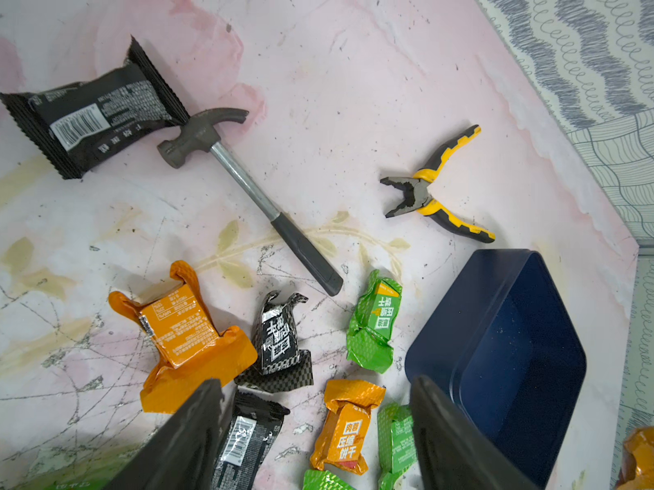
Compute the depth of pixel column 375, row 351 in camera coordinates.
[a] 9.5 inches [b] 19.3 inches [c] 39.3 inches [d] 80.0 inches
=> a
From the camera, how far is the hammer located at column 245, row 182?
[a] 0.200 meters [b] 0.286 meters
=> a
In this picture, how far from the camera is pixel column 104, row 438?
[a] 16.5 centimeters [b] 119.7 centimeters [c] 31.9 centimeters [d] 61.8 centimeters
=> a
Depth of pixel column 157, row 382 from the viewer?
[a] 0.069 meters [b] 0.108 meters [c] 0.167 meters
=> c
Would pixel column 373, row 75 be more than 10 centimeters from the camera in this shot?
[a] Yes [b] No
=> a
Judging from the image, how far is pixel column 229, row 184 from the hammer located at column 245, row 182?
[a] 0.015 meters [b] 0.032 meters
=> a
